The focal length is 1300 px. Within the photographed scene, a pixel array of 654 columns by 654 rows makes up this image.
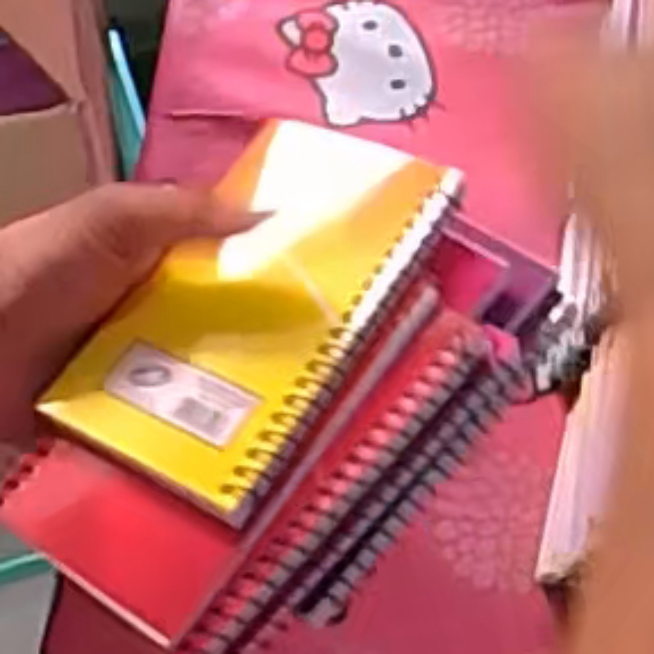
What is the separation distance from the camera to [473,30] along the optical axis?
68.6cm

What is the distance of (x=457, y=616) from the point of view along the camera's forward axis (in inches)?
23.14

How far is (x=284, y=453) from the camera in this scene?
38.2 cm

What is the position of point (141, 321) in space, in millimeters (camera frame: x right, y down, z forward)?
(-60, -2, 427)

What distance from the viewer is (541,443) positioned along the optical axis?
0.620 m

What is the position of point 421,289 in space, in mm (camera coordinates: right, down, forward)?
(30, -12, 409)

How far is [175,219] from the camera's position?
40.4cm

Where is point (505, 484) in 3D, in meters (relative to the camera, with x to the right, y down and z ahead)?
(0.083, 0.073, 0.615)

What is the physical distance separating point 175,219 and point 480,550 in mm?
267

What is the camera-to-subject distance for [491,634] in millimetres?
581

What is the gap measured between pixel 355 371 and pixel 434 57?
33.2 centimetres

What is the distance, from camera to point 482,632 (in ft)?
1.909

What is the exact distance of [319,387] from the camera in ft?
1.275

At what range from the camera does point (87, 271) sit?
0.405 meters
